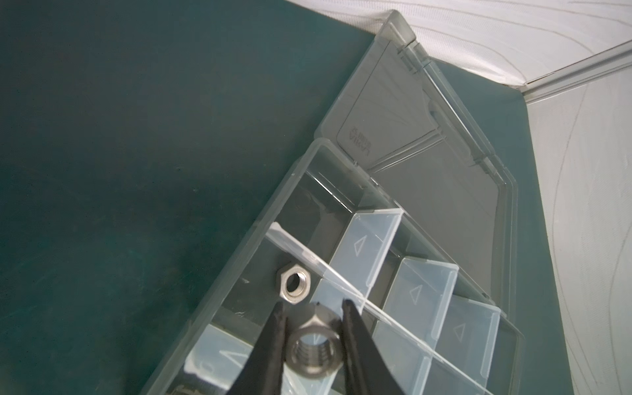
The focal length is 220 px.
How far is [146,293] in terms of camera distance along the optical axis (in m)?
0.134

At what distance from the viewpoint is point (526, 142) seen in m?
0.395

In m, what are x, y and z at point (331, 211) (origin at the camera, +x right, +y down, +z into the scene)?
(0.016, 0.016, 0.190)

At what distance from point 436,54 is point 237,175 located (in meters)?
0.302

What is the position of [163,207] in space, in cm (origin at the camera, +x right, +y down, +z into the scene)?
(-9.6, 0.9, 14.2)

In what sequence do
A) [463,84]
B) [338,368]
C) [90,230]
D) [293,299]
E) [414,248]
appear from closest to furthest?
[338,368] → [90,230] → [293,299] → [414,248] → [463,84]

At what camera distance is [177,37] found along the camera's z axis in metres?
0.156

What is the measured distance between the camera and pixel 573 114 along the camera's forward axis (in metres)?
0.394

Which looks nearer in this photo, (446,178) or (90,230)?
(90,230)

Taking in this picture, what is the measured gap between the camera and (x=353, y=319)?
0.073 metres

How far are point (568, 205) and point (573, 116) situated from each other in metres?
0.150

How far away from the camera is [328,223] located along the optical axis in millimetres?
187

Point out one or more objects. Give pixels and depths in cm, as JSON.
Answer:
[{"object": "silver nut", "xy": [313, 352], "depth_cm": 7.7}]

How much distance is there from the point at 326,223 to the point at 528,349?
0.386m

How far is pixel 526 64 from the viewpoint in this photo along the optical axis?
0.353 meters

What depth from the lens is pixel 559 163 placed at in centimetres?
41.2

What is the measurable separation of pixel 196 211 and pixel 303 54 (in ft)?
0.513

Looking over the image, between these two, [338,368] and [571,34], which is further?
[571,34]
